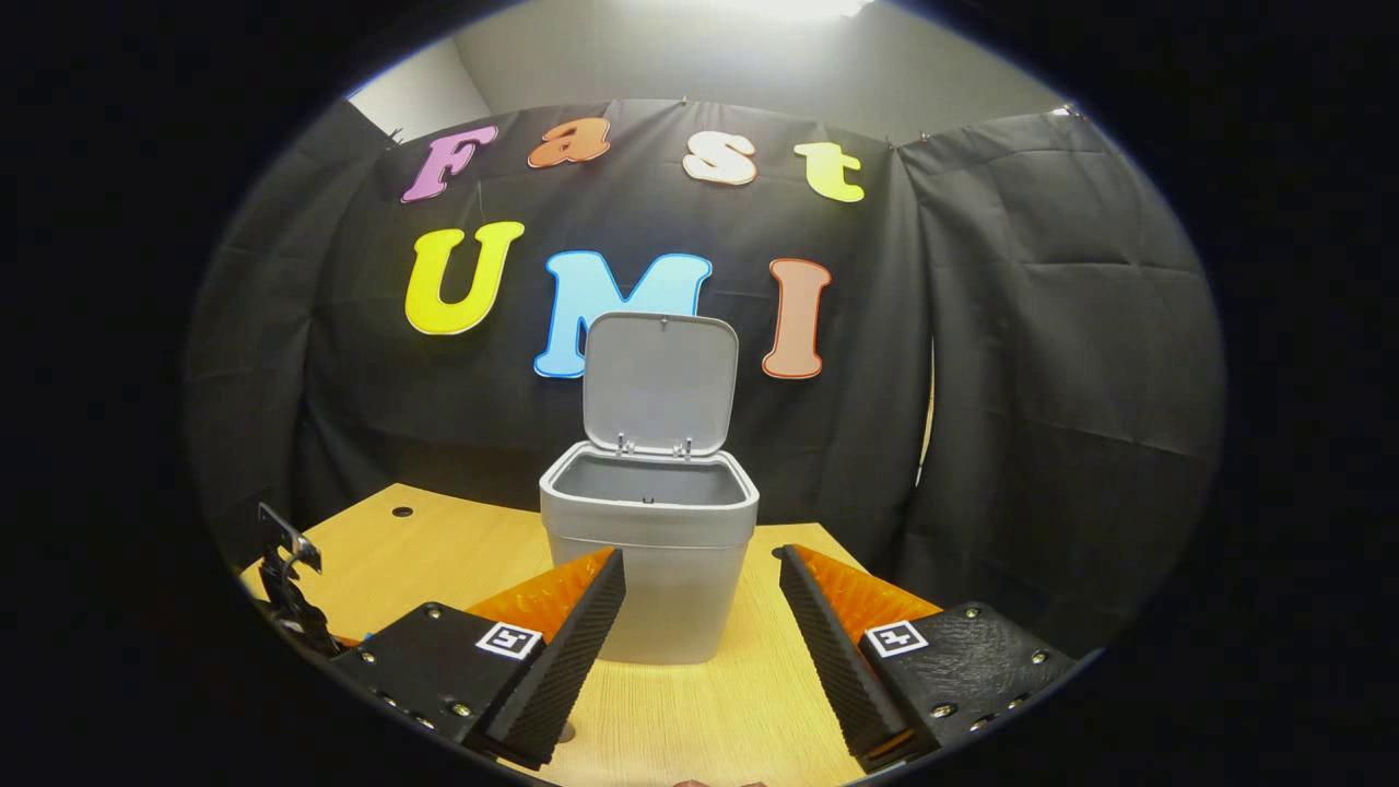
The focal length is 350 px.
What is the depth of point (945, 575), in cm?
57.9
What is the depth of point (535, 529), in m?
0.637
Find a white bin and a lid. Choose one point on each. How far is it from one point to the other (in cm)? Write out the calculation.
White bin: pixel (648, 493), depth ~ 46.6 cm
Lid: pixel (658, 356), depth ~ 42.6 cm
Difference in the image plane ~ 20.9 cm
Depth difference = 46.6 - 42.6 = 4.0 cm
Straight-line distance = sqrt(difference in the image plane**2 + depth difference**2) = sqrt(20.9**2 + 4.0**2) = 21.3 cm
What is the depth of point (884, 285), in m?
0.740
